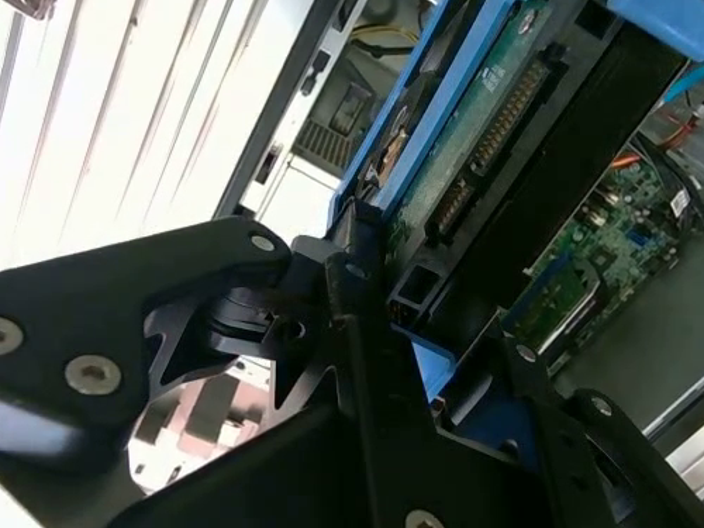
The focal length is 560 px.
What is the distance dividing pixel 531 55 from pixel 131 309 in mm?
85

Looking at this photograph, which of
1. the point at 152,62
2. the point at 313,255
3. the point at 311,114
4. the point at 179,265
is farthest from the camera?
the point at 152,62

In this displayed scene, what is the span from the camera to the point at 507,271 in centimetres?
12.0

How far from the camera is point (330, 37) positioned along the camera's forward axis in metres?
0.282

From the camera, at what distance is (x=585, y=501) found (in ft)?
0.265

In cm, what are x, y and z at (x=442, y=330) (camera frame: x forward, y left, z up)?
(12.8, -2.1, -1.5)

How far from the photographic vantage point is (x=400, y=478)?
0.071 meters

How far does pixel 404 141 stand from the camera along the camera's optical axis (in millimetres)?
167

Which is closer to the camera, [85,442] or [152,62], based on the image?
[85,442]

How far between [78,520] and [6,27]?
1.650ft

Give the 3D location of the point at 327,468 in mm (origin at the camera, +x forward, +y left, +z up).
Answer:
(76, 3, -28)

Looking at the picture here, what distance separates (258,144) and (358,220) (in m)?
0.176

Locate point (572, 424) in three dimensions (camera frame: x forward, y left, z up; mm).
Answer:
(99, -40, -29)

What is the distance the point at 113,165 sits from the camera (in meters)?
0.500

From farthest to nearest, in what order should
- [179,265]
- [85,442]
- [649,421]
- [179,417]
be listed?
[179,417] > [649,421] > [179,265] > [85,442]

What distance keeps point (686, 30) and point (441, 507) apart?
0.088 m

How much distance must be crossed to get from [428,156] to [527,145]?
0.035 metres

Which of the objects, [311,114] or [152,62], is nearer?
[311,114]

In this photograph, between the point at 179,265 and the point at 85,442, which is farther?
the point at 179,265

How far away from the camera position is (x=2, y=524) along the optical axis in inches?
2.59

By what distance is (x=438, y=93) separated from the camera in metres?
0.147

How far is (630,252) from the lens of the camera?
487 mm

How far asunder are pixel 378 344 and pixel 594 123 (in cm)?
5.9
